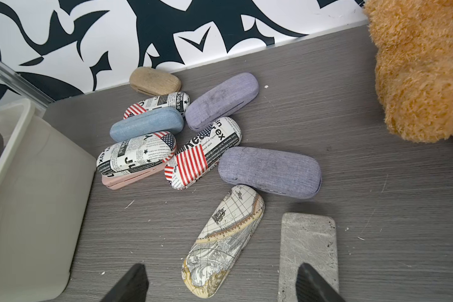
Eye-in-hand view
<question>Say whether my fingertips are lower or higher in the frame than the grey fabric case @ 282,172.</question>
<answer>The fingertips are lower in the frame.</answer>
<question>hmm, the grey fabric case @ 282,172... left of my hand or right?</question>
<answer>Right, as far as I can tell.</answer>
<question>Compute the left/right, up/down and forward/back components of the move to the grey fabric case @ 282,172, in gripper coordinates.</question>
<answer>Go 82 mm to the right, 72 mm down and 199 mm forward.</answer>
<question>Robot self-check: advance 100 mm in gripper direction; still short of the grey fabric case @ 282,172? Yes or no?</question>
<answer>yes</answer>
